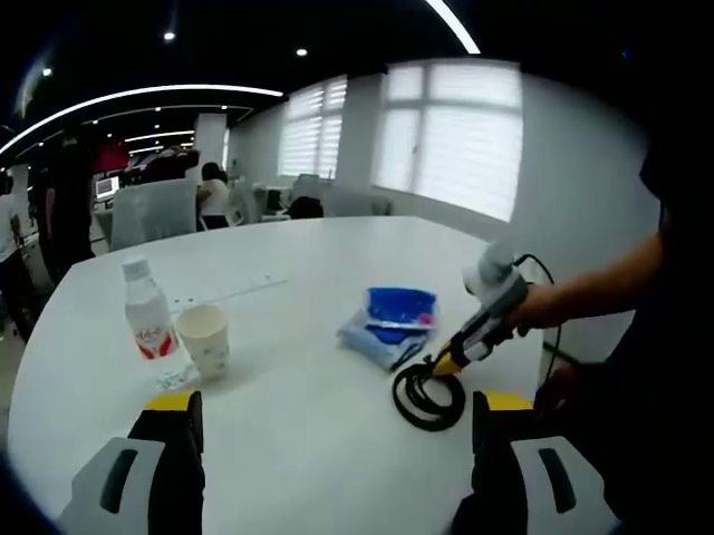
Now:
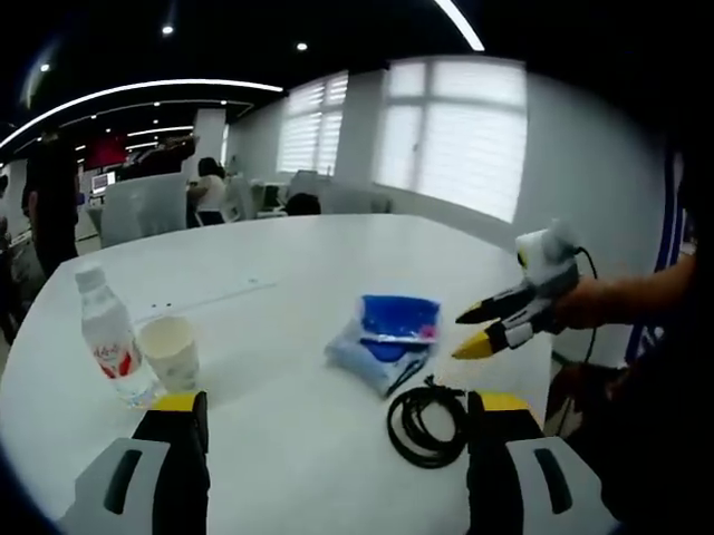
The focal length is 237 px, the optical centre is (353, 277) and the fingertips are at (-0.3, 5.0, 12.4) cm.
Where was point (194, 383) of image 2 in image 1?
[223, 364]
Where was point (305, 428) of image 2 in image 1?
[321, 399]
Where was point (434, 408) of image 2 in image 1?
[434, 381]
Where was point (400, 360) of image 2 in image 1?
[402, 343]
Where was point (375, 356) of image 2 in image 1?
[380, 339]
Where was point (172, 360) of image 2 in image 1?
[207, 341]
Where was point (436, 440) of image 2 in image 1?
[437, 405]
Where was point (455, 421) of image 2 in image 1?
[452, 392]
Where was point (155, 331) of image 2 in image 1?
[191, 317]
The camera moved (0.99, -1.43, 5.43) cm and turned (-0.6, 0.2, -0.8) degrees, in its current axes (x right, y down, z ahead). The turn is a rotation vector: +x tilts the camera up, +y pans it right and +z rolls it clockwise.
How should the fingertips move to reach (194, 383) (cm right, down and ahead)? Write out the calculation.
Same point in image 1: (223, 364)
Lens distortion: too large to triangulate
Depth by eye ≈ 21.8 cm
Right of the camera ≈ -19.2 cm
Down from the camera ≈ 12.9 cm
From the fingertips = (right, down, depth) - fingertips = (-19.2, 12.9, 21.8) - (-0.3, 5.0, 12.4) = (-18.9, 7.9, 9.4) cm
Between the fingers? no
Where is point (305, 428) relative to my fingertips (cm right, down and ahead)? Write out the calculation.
Same point in image 1: (321, 399)
Lens distortion: too large to triangulate
Depth by eye ≈ 21.5 cm
Right of the camera ≈ -5.2 cm
Down from the camera ≈ 16.4 cm
From the fingertips = (right, down, depth) - fingertips = (-5.2, 16.4, 21.5) - (-0.3, 5.0, 12.4) = (-4.9, 11.4, 9.1) cm
Between the fingers? no
